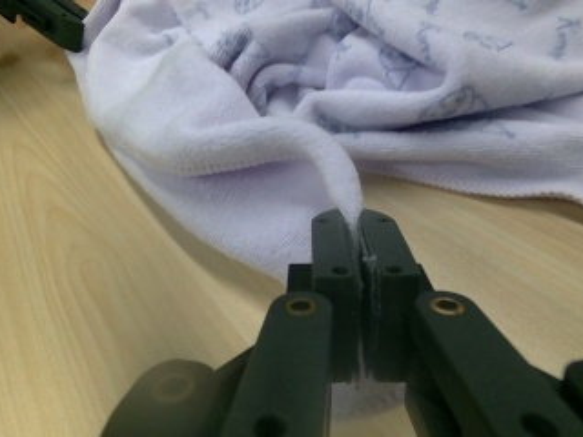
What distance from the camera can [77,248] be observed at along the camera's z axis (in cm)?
20.5

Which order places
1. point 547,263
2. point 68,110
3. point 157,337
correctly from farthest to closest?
point 68,110
point 157,337
point 547,263

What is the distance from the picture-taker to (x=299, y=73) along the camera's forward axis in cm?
21.8

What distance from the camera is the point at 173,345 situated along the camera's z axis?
6.33 inches

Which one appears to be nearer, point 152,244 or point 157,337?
point 157,337

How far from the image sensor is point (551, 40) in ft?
0.579

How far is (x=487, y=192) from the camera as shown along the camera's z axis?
15.9 centimetres

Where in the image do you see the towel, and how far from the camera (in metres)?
(339, 172), 0.130 metres

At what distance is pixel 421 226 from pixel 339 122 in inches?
2.41

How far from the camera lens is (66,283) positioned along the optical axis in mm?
194

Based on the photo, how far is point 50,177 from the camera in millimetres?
246

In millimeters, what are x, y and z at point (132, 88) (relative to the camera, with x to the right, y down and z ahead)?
(-87, -72, 222)

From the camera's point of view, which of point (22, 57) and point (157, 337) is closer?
point (157, 337)

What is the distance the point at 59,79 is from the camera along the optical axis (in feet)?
1.036

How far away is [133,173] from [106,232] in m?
0.033

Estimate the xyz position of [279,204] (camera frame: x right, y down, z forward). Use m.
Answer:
(-0.004, -0.005, 0.158)

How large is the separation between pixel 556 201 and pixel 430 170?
50 millimetres

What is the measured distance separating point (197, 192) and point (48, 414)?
0.342ft
